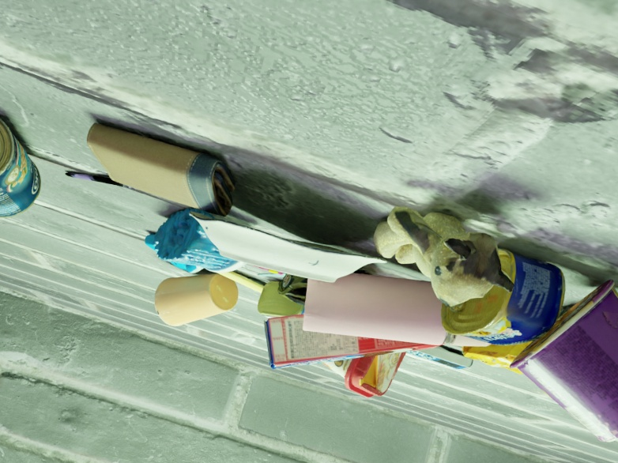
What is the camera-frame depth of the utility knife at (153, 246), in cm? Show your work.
Opposite edges: (146, 236), (195, 273)
Actual size across the view ~ 8.8 cm
Size in pixels = sqrt((195 - 146)**2 + (273 - 236)**2) = 61 px
Focal length ~ 730 px
Distance from the camera = focal length * actual size / size in pixels = 730 * 8.8 / 61 = 105.3 cm
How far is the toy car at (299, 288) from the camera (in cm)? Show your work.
Opposite edges: (279, 282), (372, 274)
Actual size across the view ~ 10.9 cm
Size in pixels = sqrt((372 - 279)**2 + (282 - 274)**2) = 93 px
Distance from the camera = focal length * actual size / size in pixels = 730 * 10.9 / 93 = 85.6 cm
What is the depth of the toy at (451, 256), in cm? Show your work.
Opposite edges: (397, 207), (506, 288)
Actual size across the view ~ 10.7 cm
Size in pixels = sqrt((506 - 397)**2 + (288 - 207)**2) = 136 px
Distance from the camera = focal length * actual size / size in pixels = 730 * 10.7 / 136 = 57.4 cm
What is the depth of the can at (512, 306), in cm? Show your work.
Opposite edges: (441, 307), (561, 307)
Actual size across the view ~ 10.5 cm
Size in pixels = 561 - 441 = 120 px
Distance from the camera = focal length * actual size / size in pixels = 730 * 10.5 / 120 = 63.9 cm
